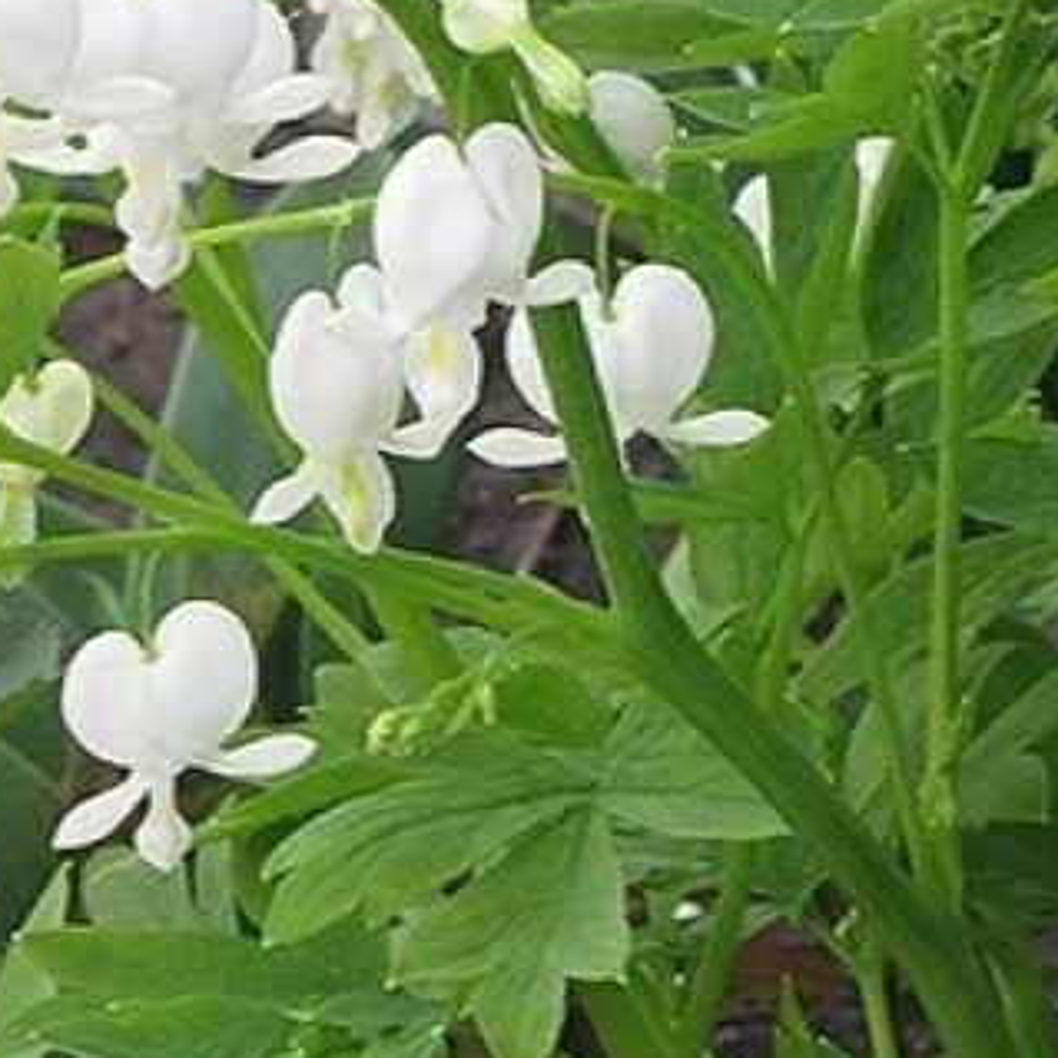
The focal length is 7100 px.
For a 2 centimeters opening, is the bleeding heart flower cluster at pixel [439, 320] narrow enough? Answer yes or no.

No

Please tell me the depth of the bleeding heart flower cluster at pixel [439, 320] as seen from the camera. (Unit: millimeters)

Roughly 761 millimeters.

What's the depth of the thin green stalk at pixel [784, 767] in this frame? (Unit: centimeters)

Maybe 81.1 centimeters.

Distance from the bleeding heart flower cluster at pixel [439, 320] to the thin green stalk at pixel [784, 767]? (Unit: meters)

About 0.083 meters apart.

